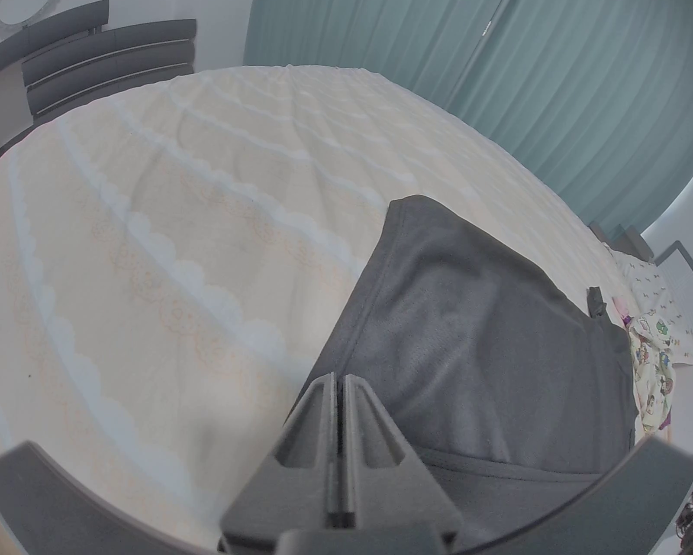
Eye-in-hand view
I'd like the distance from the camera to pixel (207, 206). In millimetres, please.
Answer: Maybe 139 millimetres.
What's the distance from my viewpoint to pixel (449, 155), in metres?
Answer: About 0.383 metres.
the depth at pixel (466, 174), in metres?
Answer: Looks like 0.353 metres.
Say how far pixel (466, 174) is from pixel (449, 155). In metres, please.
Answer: Around 0.062 metres, point to point.
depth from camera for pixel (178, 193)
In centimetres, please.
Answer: 13.6 centimetres from the camera.
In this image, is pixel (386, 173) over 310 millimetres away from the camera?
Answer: No
